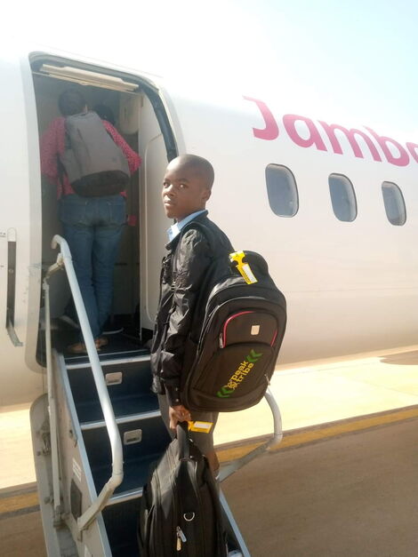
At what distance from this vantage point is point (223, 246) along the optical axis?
2156 millimetres

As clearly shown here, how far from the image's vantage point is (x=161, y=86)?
3.71 meters

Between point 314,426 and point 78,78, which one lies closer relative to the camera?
point 78,78

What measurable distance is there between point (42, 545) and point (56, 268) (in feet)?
7.45

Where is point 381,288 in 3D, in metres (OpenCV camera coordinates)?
(1.64, 0.09, 4.57)

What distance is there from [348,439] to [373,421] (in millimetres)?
905

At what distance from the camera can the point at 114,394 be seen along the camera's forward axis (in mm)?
3146

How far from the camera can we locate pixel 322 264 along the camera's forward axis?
4.12 meters

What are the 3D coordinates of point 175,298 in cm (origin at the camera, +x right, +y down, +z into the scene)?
(-14, 8, 205)

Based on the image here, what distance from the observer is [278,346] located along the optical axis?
2.13 metres

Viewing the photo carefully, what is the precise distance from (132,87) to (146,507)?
118 inches

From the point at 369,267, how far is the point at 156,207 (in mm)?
2099

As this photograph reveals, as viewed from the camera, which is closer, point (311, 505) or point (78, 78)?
point (78, 78)

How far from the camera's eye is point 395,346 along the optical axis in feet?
16.4

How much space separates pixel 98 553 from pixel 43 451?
3.75ft

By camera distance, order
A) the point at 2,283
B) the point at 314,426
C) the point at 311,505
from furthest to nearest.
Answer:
1. the point at 314,426
2. the point at 311,505
3. the point at 2,283

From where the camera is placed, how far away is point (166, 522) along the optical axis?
2088 millimetres

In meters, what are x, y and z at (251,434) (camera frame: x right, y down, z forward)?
(0.53, 1.97, 6.04)

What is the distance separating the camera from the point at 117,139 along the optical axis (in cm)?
343

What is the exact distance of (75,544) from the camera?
2.86m

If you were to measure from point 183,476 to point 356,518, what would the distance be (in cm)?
274

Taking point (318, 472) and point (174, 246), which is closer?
point (174, 246)

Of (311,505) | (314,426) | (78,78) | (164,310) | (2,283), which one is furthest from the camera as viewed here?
(314,426)
